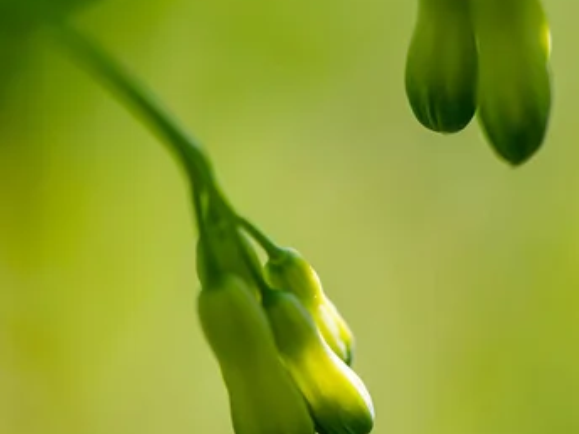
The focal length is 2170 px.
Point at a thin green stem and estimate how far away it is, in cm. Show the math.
Position in the image: (170, 137)
Edge pixels: (69, 26), (265, 285)
Size in the image = sqrt((265 - 69)^2 + (285 - 26)^2) = 325 px
Physical size ≈ 1.9 cm
Depth = focal length * physical size / size in the image = 2170 * 1.9 / 325 = 12.7 cm
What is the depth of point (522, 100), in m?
0.126
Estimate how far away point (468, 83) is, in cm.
12.8
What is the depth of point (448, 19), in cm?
13.1
